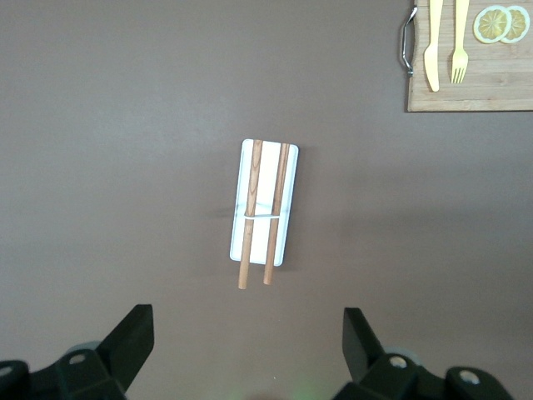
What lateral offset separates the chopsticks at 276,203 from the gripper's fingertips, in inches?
right by 0.9

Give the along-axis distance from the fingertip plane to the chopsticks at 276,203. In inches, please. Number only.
16.3

